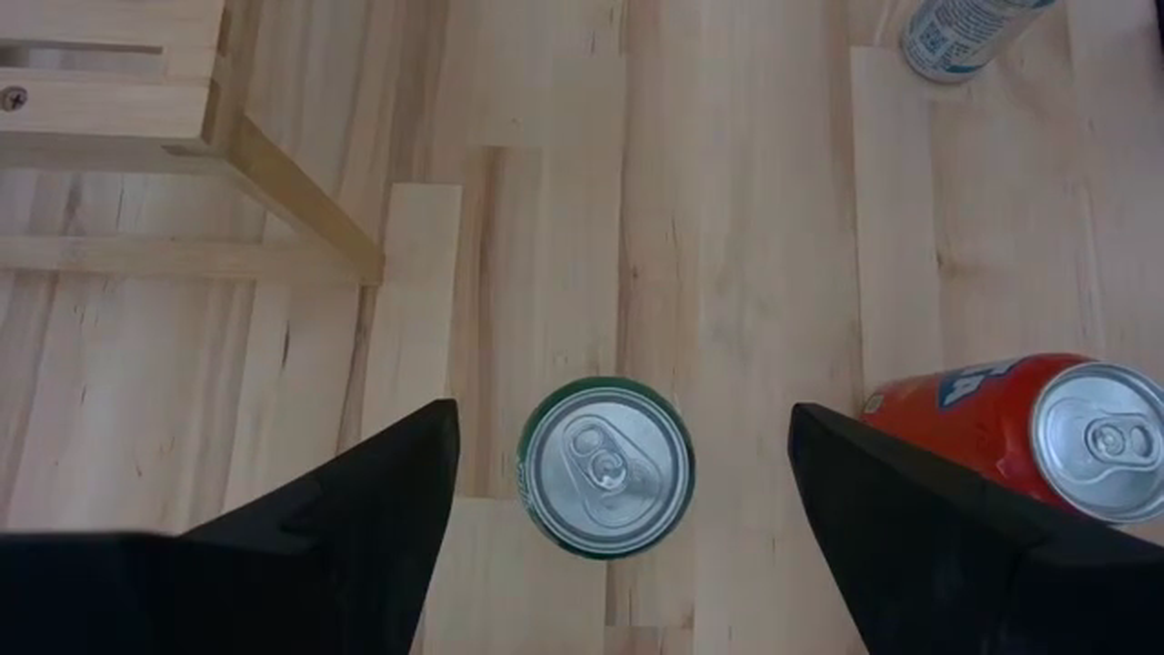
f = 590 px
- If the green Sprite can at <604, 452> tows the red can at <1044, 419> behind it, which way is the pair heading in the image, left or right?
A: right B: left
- B: left
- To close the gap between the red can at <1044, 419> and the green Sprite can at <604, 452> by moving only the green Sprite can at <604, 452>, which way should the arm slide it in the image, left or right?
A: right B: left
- A: right
